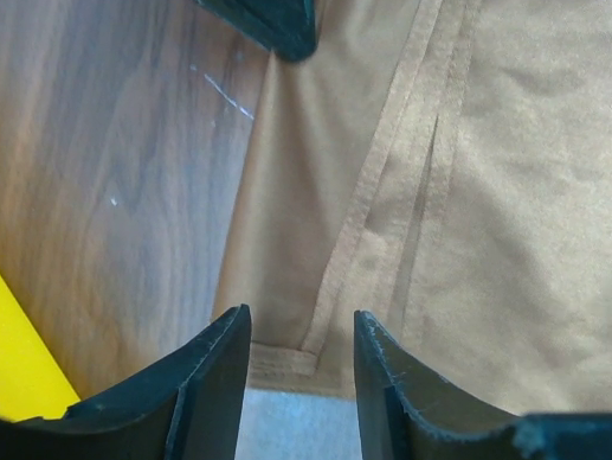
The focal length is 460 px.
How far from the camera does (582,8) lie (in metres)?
0.17

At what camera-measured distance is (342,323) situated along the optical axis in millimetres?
189

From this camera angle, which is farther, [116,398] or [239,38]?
[239,38]

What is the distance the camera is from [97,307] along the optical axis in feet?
0.67

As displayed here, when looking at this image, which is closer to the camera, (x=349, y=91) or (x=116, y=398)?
(x=116, y=398)

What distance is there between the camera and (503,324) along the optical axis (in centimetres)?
17.8

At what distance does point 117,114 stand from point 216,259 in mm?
75

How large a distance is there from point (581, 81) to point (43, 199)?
228 millimetres

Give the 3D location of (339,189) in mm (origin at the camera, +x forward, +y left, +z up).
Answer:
(187, -13, 16)

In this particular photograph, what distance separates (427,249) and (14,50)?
197 millimetres

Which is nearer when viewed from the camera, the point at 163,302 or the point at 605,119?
the point at 605,119

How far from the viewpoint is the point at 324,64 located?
0.19 m

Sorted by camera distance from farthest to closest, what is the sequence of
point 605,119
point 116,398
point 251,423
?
1. point 251,423
2. point 605,119
3. point 116,398

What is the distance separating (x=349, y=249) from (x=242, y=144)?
0.204ft

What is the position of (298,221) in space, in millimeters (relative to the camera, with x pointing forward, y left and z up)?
(190, 3, 4)

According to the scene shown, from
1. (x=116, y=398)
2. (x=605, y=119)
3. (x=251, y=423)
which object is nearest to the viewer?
(x=116, y=398)

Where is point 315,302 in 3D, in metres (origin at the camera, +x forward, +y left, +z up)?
(0.190, -0.004, -0.030)

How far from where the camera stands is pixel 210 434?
0.09 meters

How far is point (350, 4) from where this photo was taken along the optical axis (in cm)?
18.4

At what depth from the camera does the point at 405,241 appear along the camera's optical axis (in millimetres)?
183

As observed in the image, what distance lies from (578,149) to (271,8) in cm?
12.5

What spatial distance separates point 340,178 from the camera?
0.612 ft

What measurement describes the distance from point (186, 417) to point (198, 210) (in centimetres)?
12.8
